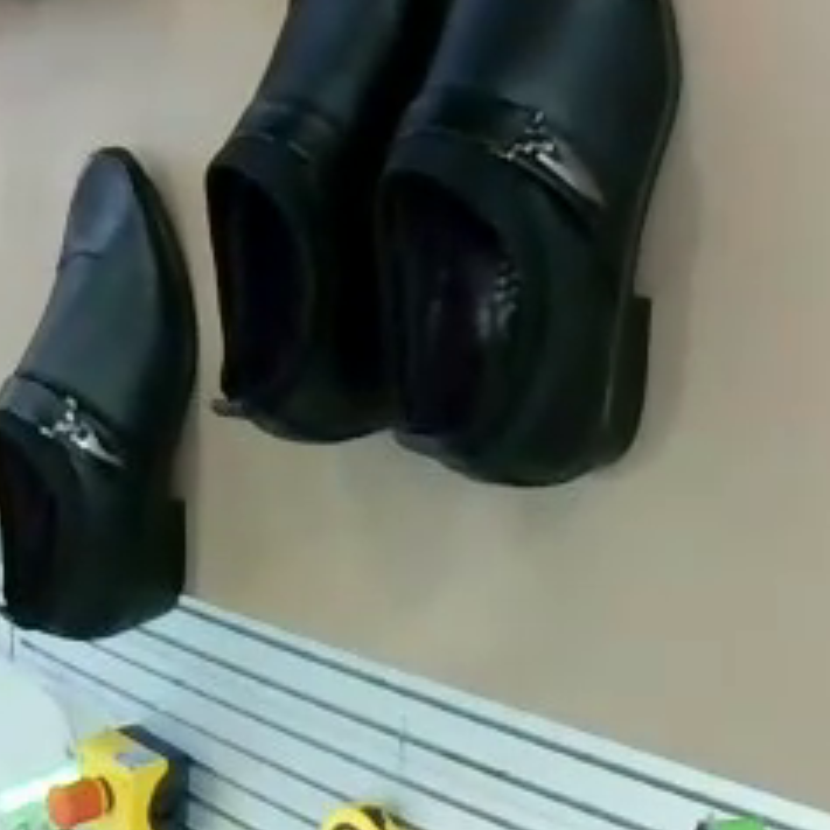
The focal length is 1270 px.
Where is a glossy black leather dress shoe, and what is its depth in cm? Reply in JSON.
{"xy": [85, 429], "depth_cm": 66.8}
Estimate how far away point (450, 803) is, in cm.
78.1
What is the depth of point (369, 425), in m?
0.559
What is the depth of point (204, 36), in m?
0.663
